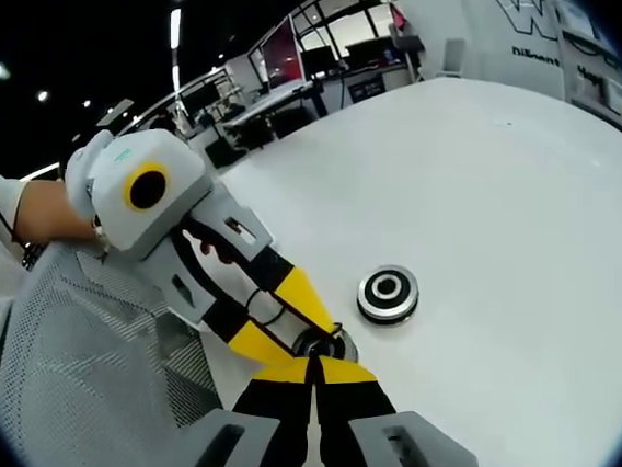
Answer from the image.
Input: Work out how far the spot at pixel (301, 250) is from the spot at pixel (382, 157). [inches] Roughly is fine. Leave out the unit.
Output: 8
Input: What's the distance from my viewpoint to the spot at pixel (188, 272) (inches)? Roughly is fine. Leave out the unit.
Output: 5
Input: Find the real distance, not the image one, between the spot at pixel (307, 274) and the spot at pixel (387, 58). [inches] Roughly is fine. Leave out the unit.
Output: 105
